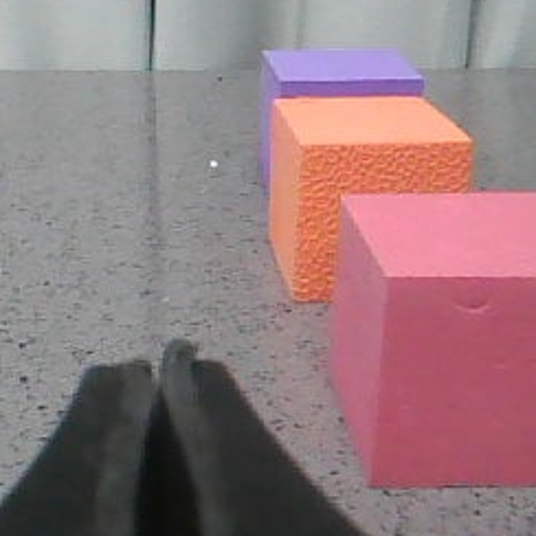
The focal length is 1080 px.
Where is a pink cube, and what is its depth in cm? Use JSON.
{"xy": [475, 308], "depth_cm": 27.1}
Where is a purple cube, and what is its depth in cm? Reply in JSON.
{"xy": [295, 73], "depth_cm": 46.5}
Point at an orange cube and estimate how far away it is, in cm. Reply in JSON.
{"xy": [339, 146], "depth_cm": 37.4}
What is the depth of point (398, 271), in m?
0.271
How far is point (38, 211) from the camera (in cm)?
47.6
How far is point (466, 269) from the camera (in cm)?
27.1
